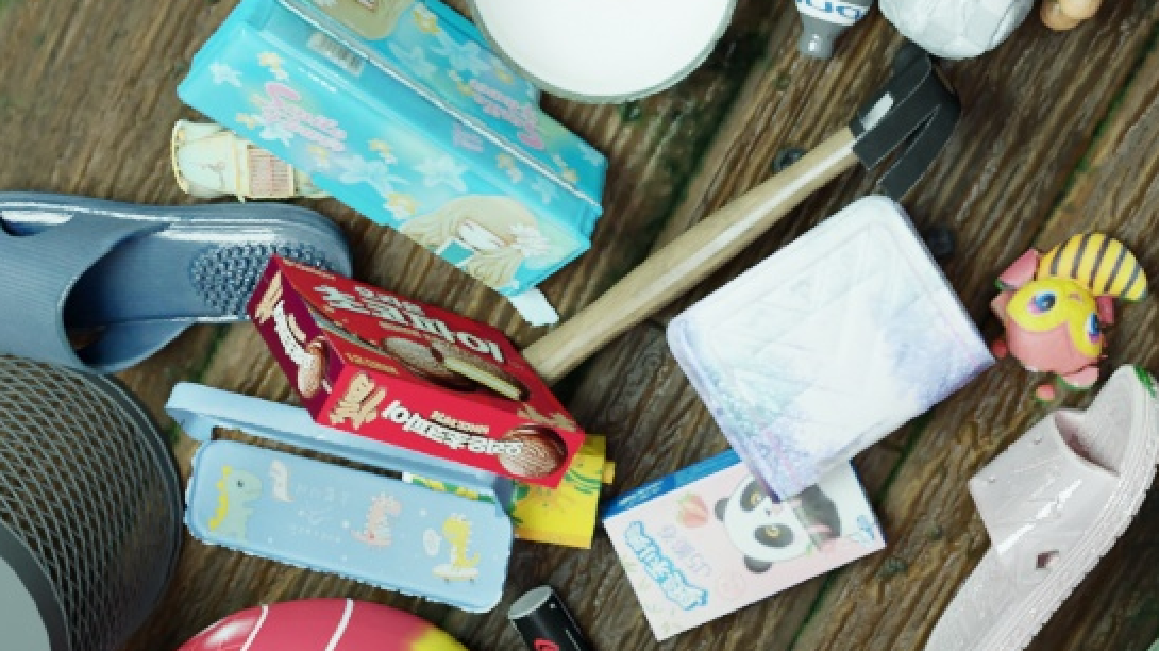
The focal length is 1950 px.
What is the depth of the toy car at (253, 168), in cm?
111.8
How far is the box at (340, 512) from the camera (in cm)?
113.5
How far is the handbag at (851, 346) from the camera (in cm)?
114.3
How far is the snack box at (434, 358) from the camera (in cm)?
107.7
